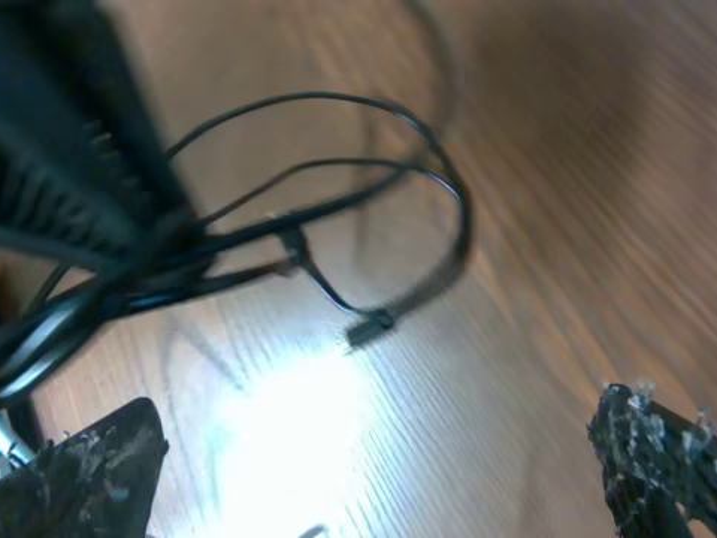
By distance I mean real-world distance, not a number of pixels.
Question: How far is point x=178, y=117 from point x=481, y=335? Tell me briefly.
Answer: Straight-line distance, point x=178, y=117 to point x=481, y=335: 325 millimetres.

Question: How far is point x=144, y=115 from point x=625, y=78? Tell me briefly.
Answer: Straight-line distance, point x=144, y=115 to point x=625, y=78: 294 millimetres.

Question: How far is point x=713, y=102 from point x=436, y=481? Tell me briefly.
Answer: Straight-line distance, point x=713, y=102 to point x=436, y=481: 282 millimetres.

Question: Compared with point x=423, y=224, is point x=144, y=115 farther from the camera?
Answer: No

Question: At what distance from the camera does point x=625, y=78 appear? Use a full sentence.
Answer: Seen from the camera, point x=625, y=78 lies at a depth of 301 millimetres.

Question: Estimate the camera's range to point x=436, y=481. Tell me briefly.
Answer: The z-distance from the camera to point x=436, y=481 is 300 millimetres.

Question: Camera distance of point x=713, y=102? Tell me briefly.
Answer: The scene depth at point x=713, y=102 is 280 millimetres.

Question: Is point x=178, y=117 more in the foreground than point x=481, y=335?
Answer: No

